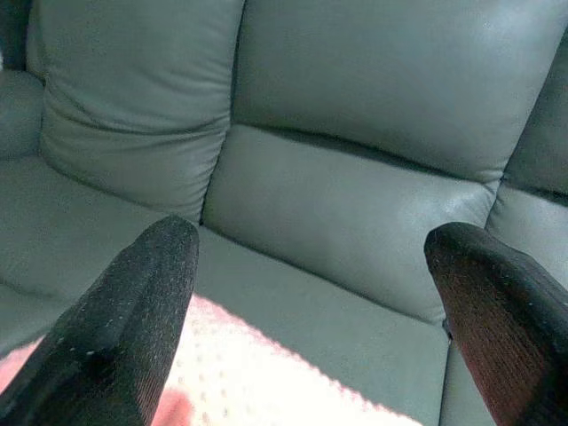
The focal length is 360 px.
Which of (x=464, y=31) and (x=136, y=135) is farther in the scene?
(x=136, y=135)

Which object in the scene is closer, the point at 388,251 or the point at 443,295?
the point at 443,295

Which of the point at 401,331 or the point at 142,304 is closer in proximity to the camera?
the point at 142,304

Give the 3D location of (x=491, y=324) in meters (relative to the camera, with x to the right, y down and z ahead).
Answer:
(0.041, 0.023, 0.072)

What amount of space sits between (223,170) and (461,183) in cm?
47.3

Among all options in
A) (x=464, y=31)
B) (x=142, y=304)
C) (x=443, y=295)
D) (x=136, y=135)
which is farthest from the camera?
(x=136, y=135)

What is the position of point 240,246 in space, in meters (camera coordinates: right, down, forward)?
(-0.092, 0.075, 0.755)

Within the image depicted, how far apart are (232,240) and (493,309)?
722mm

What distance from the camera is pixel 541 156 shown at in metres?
0.562

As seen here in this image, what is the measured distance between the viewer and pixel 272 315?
1.948 feet

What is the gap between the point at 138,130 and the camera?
802mm

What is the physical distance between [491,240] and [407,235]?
575 millimetres

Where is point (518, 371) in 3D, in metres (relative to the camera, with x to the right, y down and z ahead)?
(0.042, 0.029, 0.065)

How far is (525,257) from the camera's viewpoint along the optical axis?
0.245 feet

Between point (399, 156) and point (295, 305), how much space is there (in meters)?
0.323

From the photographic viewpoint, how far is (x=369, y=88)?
60.0 centimetres

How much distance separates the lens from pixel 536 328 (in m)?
0.060

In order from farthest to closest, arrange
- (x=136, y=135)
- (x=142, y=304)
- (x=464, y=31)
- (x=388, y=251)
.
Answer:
(x=136, y=135), (x=388, y=251), (x=464, y=31), (x=142, y=304)

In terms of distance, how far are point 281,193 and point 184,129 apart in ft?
0.902

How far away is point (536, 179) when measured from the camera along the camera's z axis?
0.579 m

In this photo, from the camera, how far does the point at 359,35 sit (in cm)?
58.4

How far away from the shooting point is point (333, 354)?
547 millimetres

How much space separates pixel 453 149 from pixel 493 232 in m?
0.158
